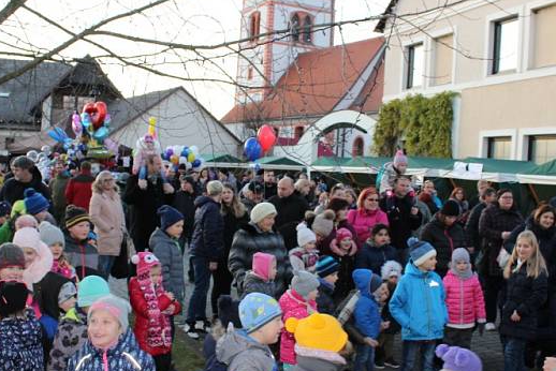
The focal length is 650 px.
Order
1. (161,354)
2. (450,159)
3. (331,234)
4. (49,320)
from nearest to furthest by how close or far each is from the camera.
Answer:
(49,320) → (161,354) → (331,234) → (450,159)

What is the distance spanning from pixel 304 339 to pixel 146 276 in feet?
8.10

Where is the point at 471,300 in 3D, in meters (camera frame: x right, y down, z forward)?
(1.82, 1.09, 6.11)

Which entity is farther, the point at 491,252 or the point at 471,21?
the point at 471,21

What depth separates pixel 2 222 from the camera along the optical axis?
7163 mm

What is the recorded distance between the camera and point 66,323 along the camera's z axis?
4234 millimetres

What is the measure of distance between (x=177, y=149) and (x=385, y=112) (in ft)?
28.0

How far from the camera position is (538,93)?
18.8 meters

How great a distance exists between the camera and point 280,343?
5574 mm

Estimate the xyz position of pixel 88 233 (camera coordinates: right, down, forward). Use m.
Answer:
(-1.88, 0.48, 6.40)

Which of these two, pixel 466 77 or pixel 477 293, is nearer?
pixel 477 293

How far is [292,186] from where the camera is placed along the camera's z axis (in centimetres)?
914

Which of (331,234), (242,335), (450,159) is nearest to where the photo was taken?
(242,335)

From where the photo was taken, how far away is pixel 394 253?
24.6ft

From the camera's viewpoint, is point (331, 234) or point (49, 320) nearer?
point (49, 320)

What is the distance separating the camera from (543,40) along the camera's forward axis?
18.8 metres

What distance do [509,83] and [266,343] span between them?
17789 mm

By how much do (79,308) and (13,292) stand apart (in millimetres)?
681

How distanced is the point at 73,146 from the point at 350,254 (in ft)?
40.3

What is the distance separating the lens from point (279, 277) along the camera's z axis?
22.6 ft

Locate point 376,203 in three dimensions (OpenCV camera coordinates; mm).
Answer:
(1250, 229, 8307)

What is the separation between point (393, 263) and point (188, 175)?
678cm

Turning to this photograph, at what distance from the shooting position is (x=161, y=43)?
432 centimetres
